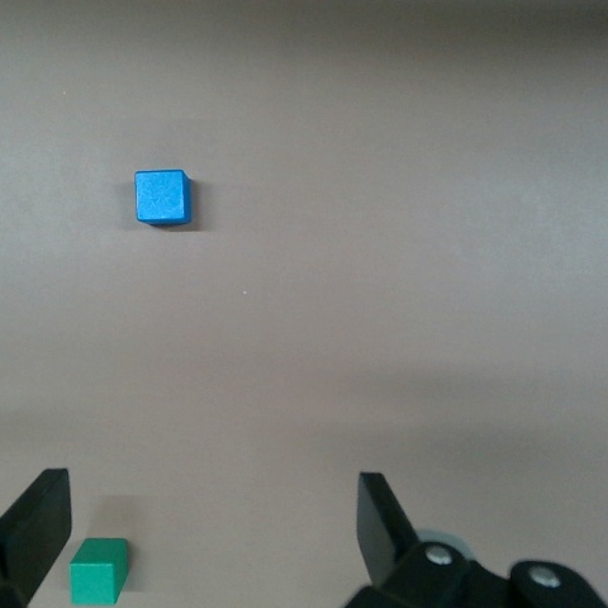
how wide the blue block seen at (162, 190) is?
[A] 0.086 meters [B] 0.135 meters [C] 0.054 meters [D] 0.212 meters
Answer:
[C]
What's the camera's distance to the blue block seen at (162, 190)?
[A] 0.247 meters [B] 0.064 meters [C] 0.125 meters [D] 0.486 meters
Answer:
[D]
